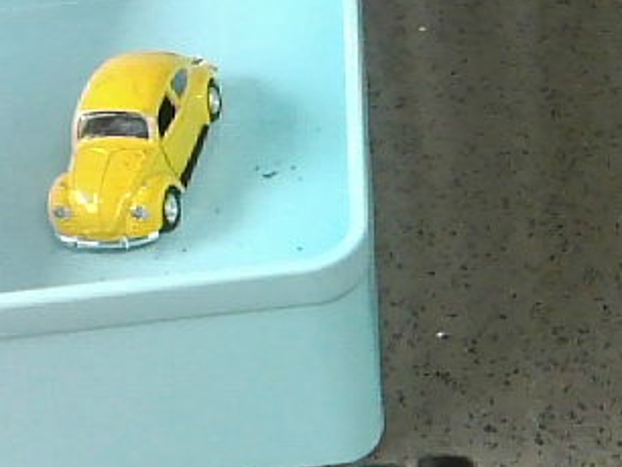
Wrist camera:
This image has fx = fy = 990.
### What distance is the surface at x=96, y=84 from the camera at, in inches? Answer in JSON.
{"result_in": 16.6}

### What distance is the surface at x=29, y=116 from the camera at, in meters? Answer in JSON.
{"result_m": 0.485}

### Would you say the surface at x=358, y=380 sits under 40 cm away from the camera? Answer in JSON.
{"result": true}

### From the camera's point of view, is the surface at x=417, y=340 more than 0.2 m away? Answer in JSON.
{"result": true}

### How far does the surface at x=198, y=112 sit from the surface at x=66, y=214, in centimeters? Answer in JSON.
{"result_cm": 7.4}

